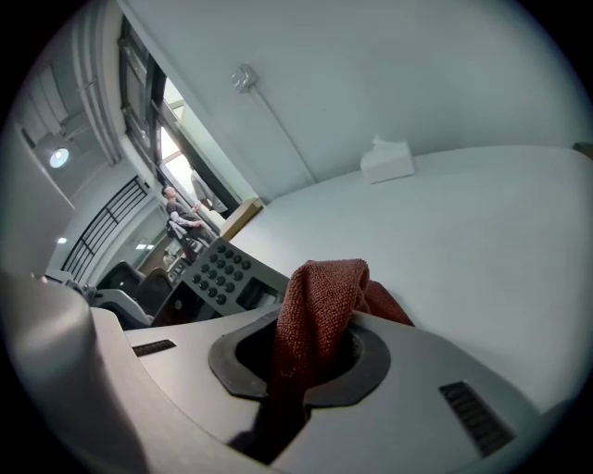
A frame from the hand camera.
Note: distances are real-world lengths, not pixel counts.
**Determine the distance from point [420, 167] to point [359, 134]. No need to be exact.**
223 millimetres

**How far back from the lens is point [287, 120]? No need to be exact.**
417 millimetres

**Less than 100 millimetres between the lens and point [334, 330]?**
Yep

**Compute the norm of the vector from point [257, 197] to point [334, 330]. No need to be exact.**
815 millimetres

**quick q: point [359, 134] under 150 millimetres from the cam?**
Nope

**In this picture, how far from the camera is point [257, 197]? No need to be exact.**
783 millimetres

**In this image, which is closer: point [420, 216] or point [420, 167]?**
Point [420, 216]

